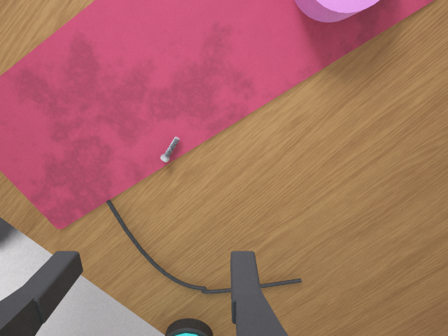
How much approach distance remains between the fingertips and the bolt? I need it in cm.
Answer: 24.8 centimeters.
